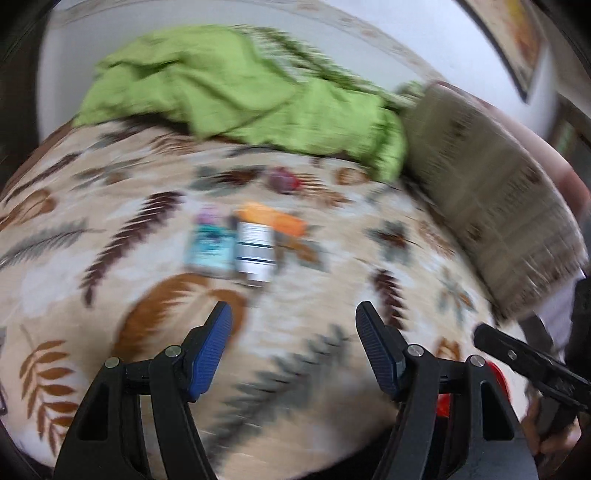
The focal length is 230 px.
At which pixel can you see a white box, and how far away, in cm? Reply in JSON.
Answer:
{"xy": [255, 250], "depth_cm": 27.0}

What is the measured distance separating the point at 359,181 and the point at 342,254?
13.20 inches

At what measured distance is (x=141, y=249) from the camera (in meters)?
0.246

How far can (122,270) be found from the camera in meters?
0.214

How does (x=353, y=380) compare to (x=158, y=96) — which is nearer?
(x=353, y=380)

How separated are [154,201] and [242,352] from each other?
0.267 m

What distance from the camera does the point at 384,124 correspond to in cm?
68.6

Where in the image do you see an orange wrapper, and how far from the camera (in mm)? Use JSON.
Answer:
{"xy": [272, 218], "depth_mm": 341}

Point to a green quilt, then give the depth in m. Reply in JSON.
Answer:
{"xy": [236, 85], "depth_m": 0.452}

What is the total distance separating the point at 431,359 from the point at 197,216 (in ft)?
1.099

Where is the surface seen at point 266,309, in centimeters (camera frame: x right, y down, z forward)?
(-3.3, 7.3, 25.4)

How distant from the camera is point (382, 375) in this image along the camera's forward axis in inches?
3.02

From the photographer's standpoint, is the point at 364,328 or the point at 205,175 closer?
the point at 364,328

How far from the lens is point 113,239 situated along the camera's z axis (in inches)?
9.25

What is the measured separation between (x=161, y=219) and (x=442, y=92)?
86.1 cm

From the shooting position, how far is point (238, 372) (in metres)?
0.190

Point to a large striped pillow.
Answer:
(491, 192)

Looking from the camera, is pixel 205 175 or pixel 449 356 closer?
pixel 449 356

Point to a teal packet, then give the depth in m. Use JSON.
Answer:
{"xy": [211, 246], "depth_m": 0.268}

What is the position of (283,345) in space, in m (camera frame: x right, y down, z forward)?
(-0.013, 0.106, 0.227)

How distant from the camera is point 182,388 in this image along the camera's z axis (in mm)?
60

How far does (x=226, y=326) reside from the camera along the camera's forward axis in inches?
4.41

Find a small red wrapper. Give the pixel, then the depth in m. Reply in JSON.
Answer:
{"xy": [283, 180], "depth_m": 0.419}
